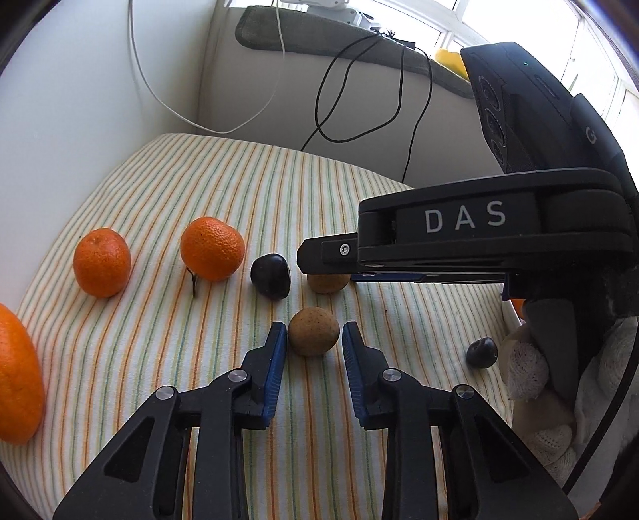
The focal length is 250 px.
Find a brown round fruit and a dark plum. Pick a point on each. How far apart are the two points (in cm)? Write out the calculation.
Brown round fruit: pixel (314, 331), depth ≈ 11.0 cm
Dark plum: pixel (270, 275), depth ≈ 12.6 cm
Gap across the image ≈ 3.4 cm
Depth gap = 12.6 - 11.0 = 1.6 cm
Distance = √(gap across the image² + depth gap²) = √(3.4² + 1.6²) = 3.8 cm
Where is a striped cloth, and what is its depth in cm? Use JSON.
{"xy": [248, 188], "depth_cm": 19.5}
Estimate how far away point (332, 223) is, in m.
0.196
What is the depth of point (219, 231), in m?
0.120
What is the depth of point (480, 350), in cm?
13.4
